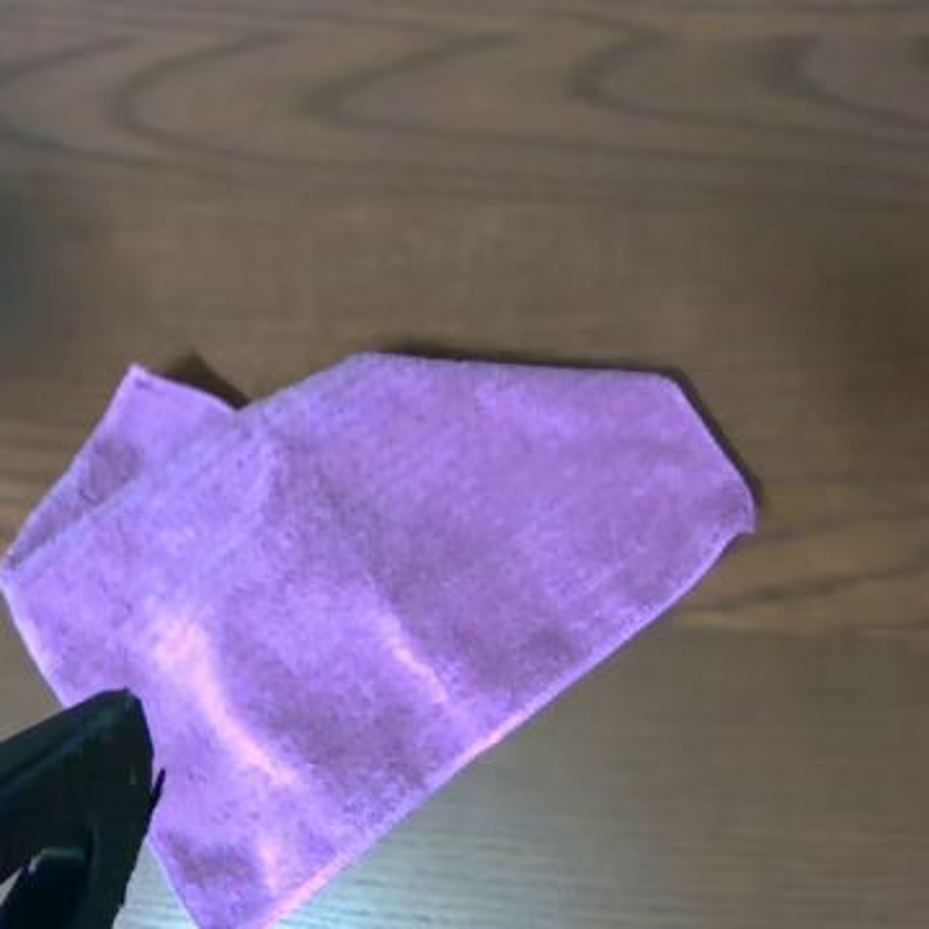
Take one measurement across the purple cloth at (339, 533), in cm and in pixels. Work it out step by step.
Actual span ≈ 16.9 cm
Edge pixels: (241, 412), (502, 735)
Span in pixels = √((502 - 241)² + (735 - 412)²) = 415 px
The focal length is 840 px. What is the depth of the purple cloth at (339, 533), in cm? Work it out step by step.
Distance = focal length · actual span / span in pixels = 840 · 16.9 / 415 = 34.2 cm
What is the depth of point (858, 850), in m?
0.32
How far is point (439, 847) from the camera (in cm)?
33.0
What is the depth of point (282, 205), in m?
0.41
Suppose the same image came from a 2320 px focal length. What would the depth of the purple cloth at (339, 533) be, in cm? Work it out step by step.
Distance = focal length · actual span / span in pixels = 2320 · 16.9 / 415 = 94.5 cm
